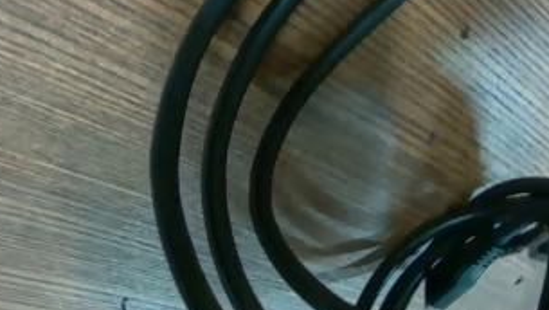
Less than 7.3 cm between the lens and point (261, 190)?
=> No.
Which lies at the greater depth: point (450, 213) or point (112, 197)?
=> Point (450, 213).
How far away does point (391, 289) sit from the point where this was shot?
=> ~19.8 cm.
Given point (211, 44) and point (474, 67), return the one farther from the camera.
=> Point (474, 67).
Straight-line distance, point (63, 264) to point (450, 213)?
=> ~12.2 cm.
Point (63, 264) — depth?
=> ~16.5 cm.
